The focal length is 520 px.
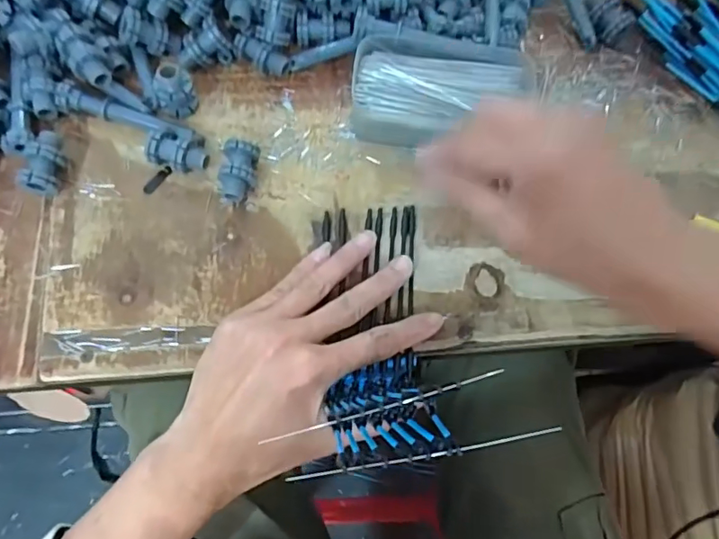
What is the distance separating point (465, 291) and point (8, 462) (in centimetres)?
110.3

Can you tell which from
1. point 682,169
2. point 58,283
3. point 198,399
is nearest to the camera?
point 198,399

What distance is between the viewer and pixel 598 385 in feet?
3.325

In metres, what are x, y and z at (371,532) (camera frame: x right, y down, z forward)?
(0.023, 0.511, 1.012)

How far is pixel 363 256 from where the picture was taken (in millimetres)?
331

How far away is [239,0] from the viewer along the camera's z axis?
0.348 meters

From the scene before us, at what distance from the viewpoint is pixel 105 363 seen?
12.22 inches

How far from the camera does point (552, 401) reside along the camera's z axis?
1.332 feet

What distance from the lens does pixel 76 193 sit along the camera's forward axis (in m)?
0.340

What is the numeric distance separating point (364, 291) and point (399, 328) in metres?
0.030

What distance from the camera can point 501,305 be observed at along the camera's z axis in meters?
0.336

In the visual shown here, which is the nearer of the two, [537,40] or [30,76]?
[30,76]

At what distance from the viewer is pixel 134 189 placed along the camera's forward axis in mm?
343

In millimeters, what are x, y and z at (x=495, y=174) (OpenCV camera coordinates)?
(62, -44, 237)

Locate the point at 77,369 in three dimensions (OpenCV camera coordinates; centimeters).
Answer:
(-16.7, 5.9, 31.0)

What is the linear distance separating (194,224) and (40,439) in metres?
0.959

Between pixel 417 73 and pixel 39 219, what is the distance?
0.265 metres

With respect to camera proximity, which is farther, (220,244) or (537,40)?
(537,40)

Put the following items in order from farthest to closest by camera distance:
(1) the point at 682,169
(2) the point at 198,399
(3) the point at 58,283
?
(1) the point at 682,169 → (3) the point at 58,283 → (2) the point at 198,399

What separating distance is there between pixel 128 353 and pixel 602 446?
0.890 m

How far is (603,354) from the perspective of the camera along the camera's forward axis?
1.034 meters

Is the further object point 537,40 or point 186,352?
point 537,40

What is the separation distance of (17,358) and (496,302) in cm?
29.3
